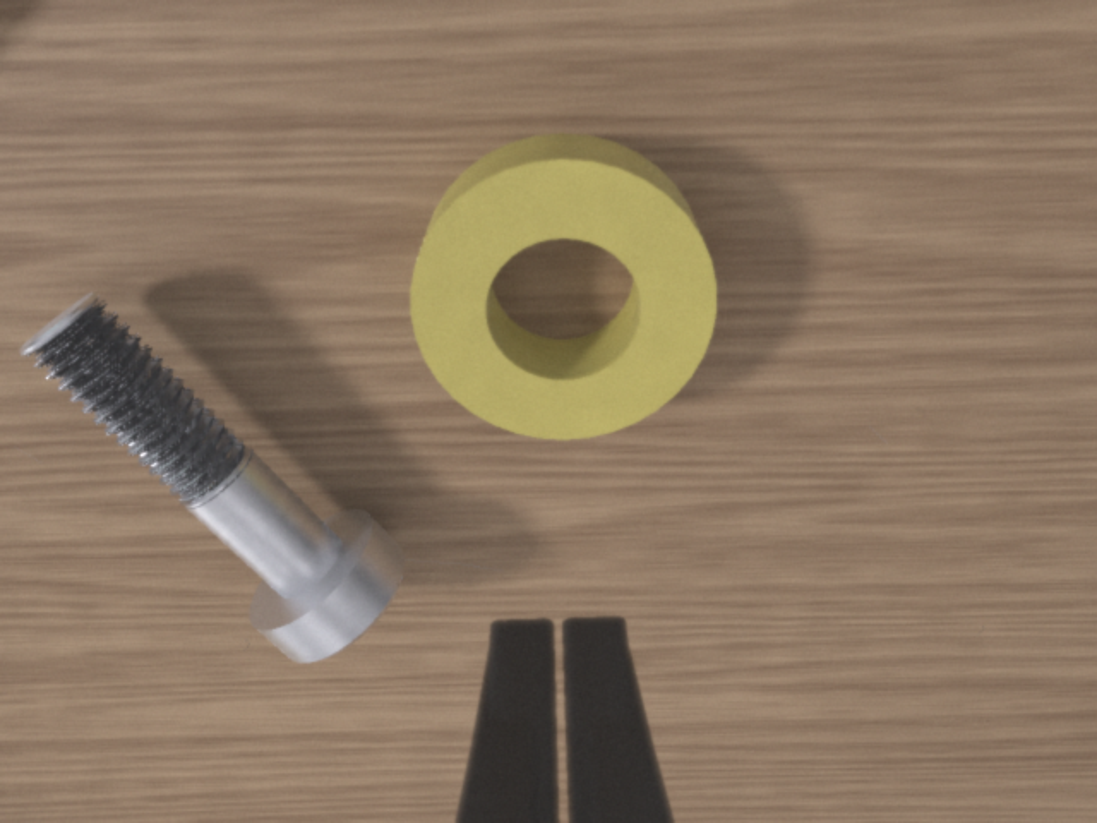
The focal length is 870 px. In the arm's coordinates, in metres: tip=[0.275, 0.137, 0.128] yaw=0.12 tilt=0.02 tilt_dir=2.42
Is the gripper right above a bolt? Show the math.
Bolt: pixel (227, 487)
Going straight down, the gripper lands at: (555, 286)
Gap right in the image ≈ -0.074 m
Gap up in the image ≈ -0.035 m
Image right, in the arm's axes = (cos(yaw), sin(yaw)) = (cos(0.12), sin(0.12)) = (0.993, 0.120)
Image up, in the arm's axes = (-sin(yaw), cos(yaw)) = (-0.120, 0.993)
Move = gap right * image right + gap up * image up = -0.074 * (0.993, 0.120) + (-0.035) * (-0.120, 0.993) = (-0.069, -0.044) m
Target = tip + move = (0.275, 0.137) + (-0.069, -0.044) = (0.206, 0.093) m
Length of the move = sqrt((-0.069)^2 + (-0.044)^2) = 0.082 m
Lined up (within 0.02 m)? 0.082 >= 0.02, so no
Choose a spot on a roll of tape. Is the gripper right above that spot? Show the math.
Roll of tape: pixel (583, 367)
Going straight down, the gripper lands at: (555, 286)
Gap right in the image ≈ 0.006 m
Gap up in the image ≈ -0.013 m
Image right, in the arm's axes = (cos(yaw), sin(yaw)) = (cos(0.12), sin(0.12)) = (0.993, 0.120)
Image up, in the arm's axes = (-sin(yaw), cos(yaw)) = (-0.120, 0.993)
Move = gap right * image right + gap up * image up = 0.006 * (0.993, 0.120) + (-0.013) * (-0.120, 0.993) = (0.008, -0.012) m
Target = tip + move = (0.275, 0.137) + (0.008, -0.012) = (0.283, 0.125) m
Length of the move = sqrt(0.008^2 + (-0.012)^2) = 0.014 m
Lined up (within 0.02 m)? 0.014 < 0.02, so yes
